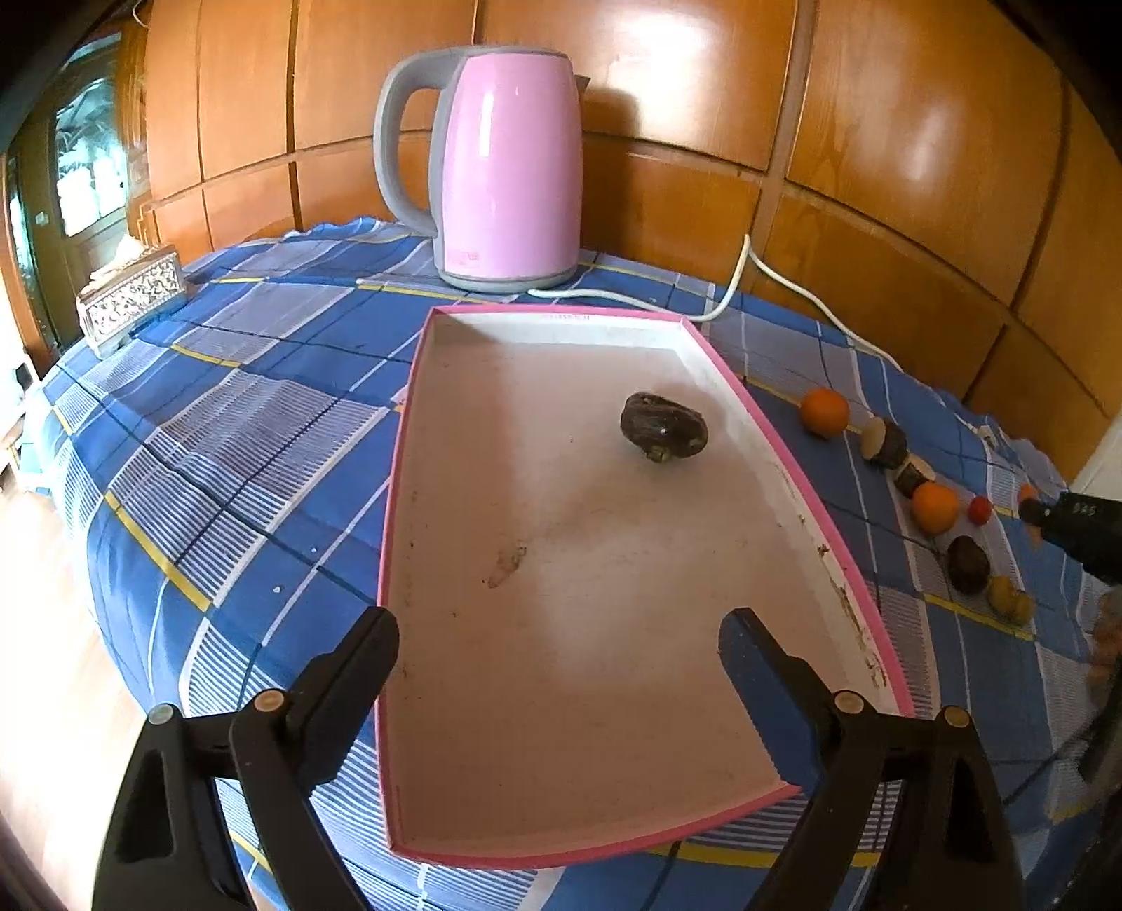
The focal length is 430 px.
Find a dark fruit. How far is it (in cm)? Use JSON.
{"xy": [664, 428], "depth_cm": 20.4}
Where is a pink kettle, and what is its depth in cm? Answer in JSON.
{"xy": [504, 156], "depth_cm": 27.7}
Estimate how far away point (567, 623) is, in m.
0.160
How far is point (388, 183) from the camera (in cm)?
28.5
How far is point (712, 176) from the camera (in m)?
0.379
